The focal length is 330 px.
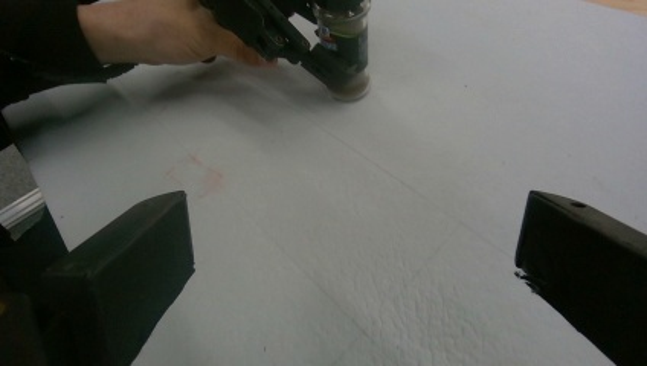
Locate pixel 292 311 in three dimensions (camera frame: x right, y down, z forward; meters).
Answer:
(-0.018, 0.075, 0.193)

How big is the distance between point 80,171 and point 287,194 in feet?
0.60

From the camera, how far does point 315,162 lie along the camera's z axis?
10.05 inches

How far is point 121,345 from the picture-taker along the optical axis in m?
0.06

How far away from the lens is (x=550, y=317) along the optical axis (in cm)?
17.8

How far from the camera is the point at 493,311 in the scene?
0.597 ft

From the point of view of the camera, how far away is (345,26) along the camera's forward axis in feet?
0.76

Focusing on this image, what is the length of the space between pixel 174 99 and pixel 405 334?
0.927 ft

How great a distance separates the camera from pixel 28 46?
244mm

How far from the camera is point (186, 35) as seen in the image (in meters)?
0.25

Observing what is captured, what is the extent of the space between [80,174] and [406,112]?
10.89 inches

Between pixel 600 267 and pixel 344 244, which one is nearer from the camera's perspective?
pixel 600 267

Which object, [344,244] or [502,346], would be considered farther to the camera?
[344,244]

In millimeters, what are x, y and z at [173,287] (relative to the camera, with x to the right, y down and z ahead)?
(-36, 25, 79)

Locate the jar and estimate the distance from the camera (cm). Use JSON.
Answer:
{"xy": [344, 51], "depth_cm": 24.7}

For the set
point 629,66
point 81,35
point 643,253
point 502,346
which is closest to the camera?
point 643,253

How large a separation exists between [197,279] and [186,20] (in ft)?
0.62

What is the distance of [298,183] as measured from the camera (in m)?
0.24
